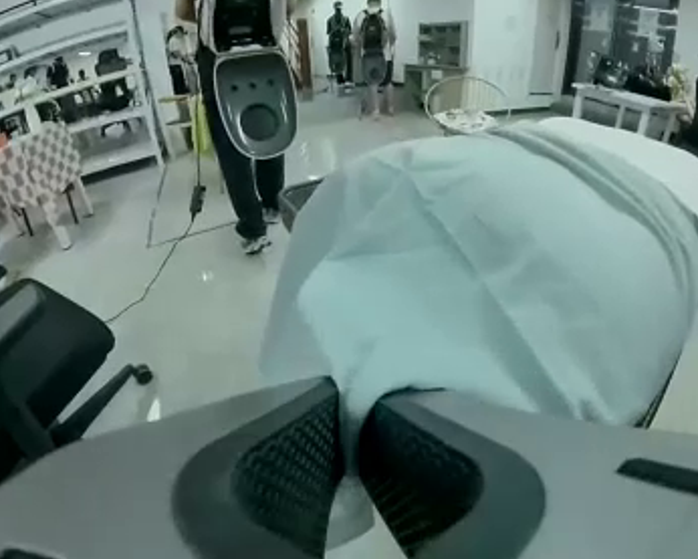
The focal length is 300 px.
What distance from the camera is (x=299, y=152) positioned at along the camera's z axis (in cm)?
273.2

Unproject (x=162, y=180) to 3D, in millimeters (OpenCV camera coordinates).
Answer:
(-1715, -854, 2422)

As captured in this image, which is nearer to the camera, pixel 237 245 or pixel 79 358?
pixel 79 358

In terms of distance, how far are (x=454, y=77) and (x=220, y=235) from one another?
3.516 m

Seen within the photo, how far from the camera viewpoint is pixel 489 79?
134.50 inches

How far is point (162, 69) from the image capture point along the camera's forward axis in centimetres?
254.9

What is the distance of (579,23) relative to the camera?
10.840 ft

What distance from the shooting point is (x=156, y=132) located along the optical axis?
2757 mm

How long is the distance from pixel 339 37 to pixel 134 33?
350.4 cm

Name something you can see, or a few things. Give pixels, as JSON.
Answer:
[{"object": "pillowcase", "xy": [503, 253]}]

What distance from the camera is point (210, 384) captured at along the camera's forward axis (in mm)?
1001

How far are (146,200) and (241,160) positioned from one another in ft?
4.529

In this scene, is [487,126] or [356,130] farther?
[356,130]

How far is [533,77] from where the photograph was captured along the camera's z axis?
12.258 ft

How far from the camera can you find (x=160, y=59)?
247.5 cm

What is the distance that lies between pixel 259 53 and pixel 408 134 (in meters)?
2.418

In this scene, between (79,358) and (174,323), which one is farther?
(174,323)

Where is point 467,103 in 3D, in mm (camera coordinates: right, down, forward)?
(1620, -2336, 3510)
